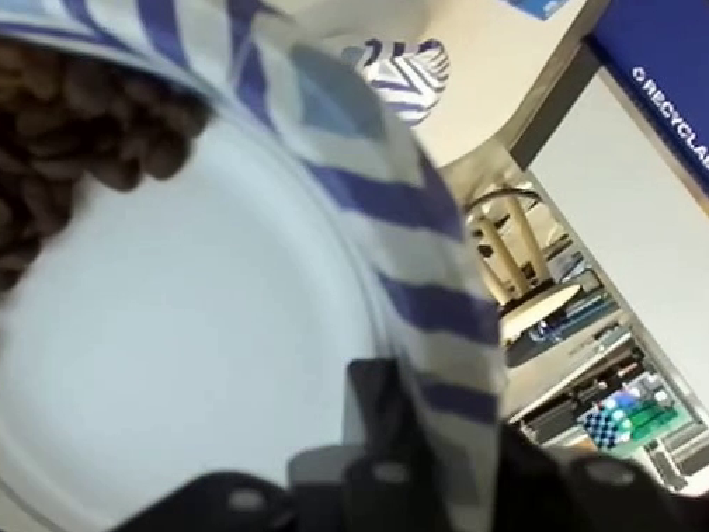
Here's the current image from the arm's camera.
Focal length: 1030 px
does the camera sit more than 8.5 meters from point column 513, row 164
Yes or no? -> No.
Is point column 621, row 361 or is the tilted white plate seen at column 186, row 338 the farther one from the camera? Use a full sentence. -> Of point column 621, row 361 and the tilted white plate seen at column 186, row 338, the one farther from the camera is point column 621, row 361.
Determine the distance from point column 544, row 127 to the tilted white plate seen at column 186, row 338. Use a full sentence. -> The direct distance between point column 544, row 127 and the tilted white plate seen at column 186, row 338 works out to 3.03 meters.
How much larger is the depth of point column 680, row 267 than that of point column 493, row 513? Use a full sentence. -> Depth-wise, point column 680, row 267 exceeds point column 493, row 513 by 2.76 meters.
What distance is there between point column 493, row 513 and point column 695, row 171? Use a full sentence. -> From point column 493, row 513 to point column 695, row 171 it is 2.66 meters.
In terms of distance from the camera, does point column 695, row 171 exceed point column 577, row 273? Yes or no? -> No.
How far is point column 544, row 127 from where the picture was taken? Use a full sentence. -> Looking through the camera, point column 544, row 127 is about 3.14 meters away.
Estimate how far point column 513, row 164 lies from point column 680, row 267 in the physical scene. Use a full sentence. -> The distance separating point column 680, row 267 and point column 513, row 164 is roughly 0.81 meters.
